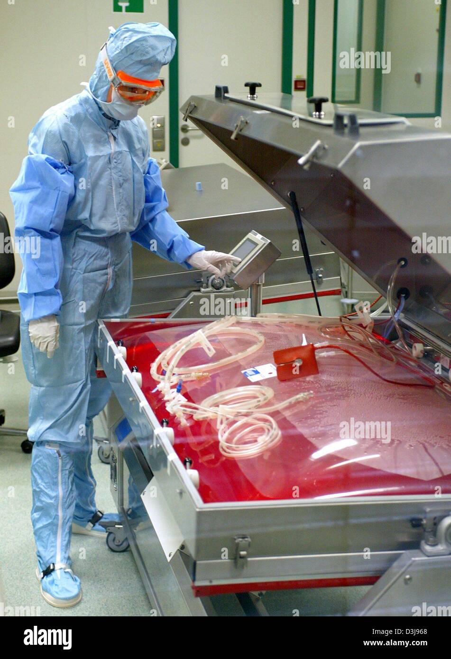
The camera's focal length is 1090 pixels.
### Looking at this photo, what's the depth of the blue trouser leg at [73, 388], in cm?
About 333.9 cm from the camera.

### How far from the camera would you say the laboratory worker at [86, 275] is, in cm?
The laboratory worker at [86, 275] sits about 330.5 cm away.

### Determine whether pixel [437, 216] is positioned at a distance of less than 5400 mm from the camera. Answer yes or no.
Yes.

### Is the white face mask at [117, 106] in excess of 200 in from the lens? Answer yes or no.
No.

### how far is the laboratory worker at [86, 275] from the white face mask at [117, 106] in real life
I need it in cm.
They're about 51.6 cm apart.

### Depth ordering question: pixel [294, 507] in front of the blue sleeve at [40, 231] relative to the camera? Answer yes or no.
Yes.

